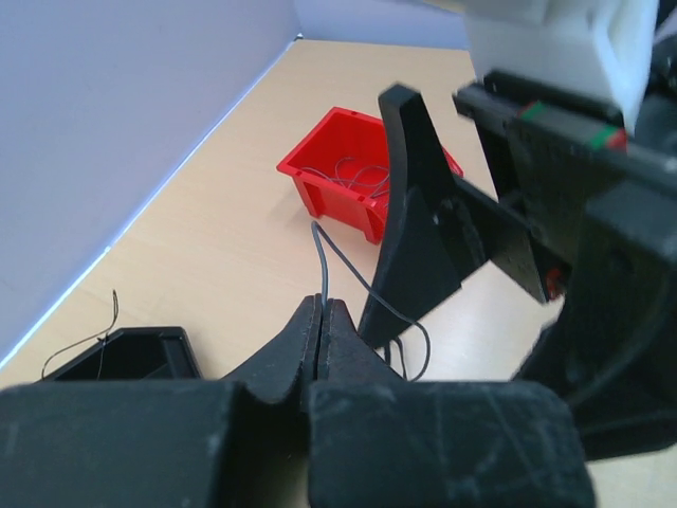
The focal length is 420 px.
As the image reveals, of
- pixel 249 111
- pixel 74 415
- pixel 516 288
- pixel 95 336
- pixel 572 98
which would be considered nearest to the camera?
pixel 74 415

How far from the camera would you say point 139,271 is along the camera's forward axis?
0.55m

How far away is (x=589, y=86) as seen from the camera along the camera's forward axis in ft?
0.34

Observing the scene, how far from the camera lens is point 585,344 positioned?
0.11 m

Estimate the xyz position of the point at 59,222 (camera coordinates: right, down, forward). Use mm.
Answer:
(-367, -48, 533)

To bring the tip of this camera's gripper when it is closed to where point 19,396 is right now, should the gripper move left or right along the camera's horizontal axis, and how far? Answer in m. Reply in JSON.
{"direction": "left", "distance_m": 0.021}

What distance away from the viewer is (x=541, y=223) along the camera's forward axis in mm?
140

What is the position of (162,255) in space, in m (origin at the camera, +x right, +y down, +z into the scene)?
(-0.243, -0.006, 0.558)

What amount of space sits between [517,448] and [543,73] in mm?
114

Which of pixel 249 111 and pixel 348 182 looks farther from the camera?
pixel 249 111

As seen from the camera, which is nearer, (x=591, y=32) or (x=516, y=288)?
(x=591, y=32)

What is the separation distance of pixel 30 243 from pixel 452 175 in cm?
55.1

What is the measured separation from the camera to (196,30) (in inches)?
24.43

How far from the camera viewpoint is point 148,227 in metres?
0.60

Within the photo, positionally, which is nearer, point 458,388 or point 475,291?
point 458,388

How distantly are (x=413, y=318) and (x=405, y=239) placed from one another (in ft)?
0.16

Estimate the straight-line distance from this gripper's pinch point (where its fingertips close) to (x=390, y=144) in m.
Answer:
0.07

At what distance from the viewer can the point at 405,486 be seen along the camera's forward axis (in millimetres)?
30

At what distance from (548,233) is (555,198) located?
0.02 m

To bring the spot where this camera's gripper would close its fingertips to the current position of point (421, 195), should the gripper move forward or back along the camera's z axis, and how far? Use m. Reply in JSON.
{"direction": "forward", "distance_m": 0.021}

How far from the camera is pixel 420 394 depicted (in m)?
0.03

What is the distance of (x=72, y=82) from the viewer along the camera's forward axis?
1.633 feet

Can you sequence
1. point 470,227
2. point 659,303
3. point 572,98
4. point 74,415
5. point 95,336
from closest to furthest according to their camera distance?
point 74,415 → point 659,303 → point 572,98 → point 470,227 → point 95,336

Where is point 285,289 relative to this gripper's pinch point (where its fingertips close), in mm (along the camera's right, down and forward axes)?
(-60, 18, 333)

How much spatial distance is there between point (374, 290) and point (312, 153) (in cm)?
36.0

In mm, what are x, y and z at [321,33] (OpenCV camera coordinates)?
(-40, -442, 802)

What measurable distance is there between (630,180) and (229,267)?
1.574 ft
